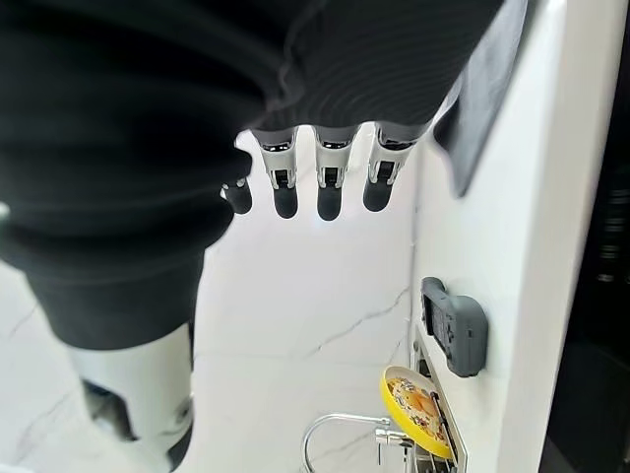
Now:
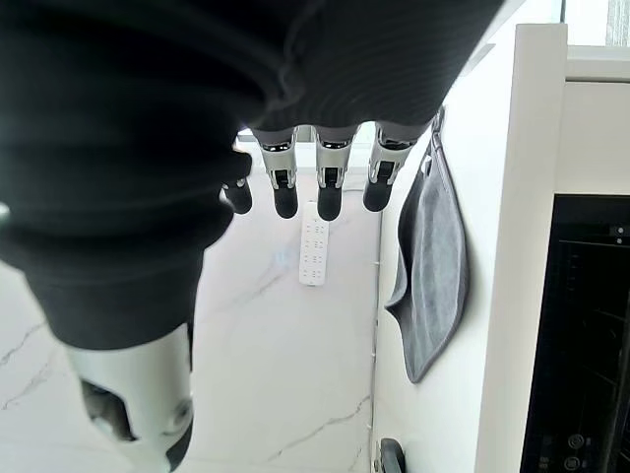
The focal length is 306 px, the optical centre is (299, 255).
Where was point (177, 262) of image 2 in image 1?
on the gripper
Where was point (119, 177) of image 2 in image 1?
on the gripper
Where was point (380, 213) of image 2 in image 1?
hidden
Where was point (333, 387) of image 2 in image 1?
[370, 281]
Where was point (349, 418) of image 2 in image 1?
[388, 312]
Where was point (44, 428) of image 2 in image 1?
hidden
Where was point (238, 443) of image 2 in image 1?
[278, 340]
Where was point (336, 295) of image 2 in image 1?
hidden
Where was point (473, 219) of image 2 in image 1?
out of view
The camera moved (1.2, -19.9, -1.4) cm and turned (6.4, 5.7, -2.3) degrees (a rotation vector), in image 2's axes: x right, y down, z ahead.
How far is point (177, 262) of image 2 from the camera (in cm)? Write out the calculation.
In image 1: it moves with the camera, so can't triangulate
Estimated depth ≈ 6.7 cm
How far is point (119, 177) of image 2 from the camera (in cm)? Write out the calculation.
In image 1: it moves with the camera, so can't triangulate
Estimated depth ≈ 5.1 cm
